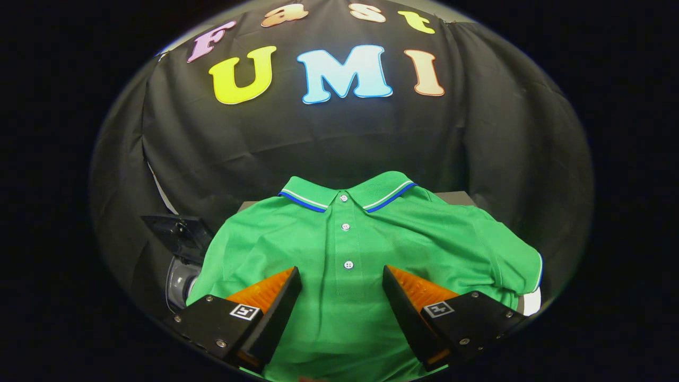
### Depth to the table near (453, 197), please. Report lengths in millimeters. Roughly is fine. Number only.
246

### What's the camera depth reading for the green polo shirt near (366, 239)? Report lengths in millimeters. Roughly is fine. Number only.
180

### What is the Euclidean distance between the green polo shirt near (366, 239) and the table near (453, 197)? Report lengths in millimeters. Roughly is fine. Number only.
179

